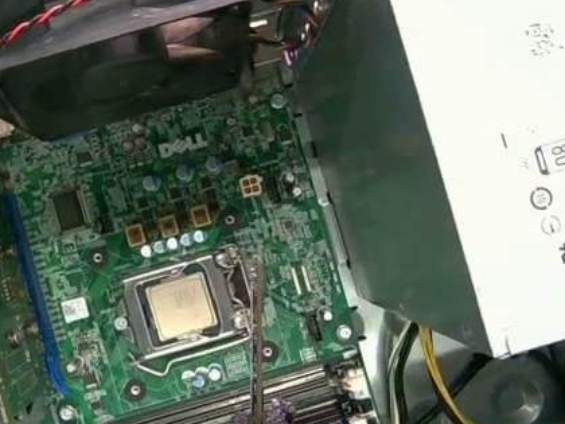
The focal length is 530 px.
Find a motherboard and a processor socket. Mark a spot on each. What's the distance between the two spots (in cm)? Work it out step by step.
Motherboard: at (67, 281), depth: about 29.1 cm
Processor socket: at (183, 304), depth: about 28.6 cm
Offset across the image: about 6.5 cm
Depth offset = 29.1 - 28.6 = 0.5 cm
Total distance = sqrt(offset across the image^2 + depth offset^2) = sqrt(6.5^2 + 0.5^2) = 6.5 cm
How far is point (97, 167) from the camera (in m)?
0.293
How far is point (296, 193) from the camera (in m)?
0.284
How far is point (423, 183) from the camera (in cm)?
16.9
